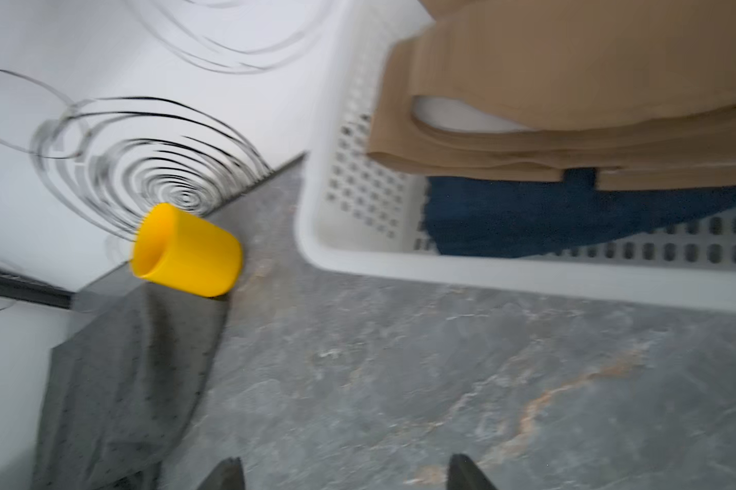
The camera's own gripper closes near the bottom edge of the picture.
Q1. The distance from the gripper fingertips to the tan skirt at column 609, row 78 is what (cm)?
A1. 20.0

Q2. In the end effector's frame, what displacement reaches the blue denim skirt at column 526, row 222 (cm)? Count right and down and forward as positive.
A2. [+10.6, -2.5, +13.5]

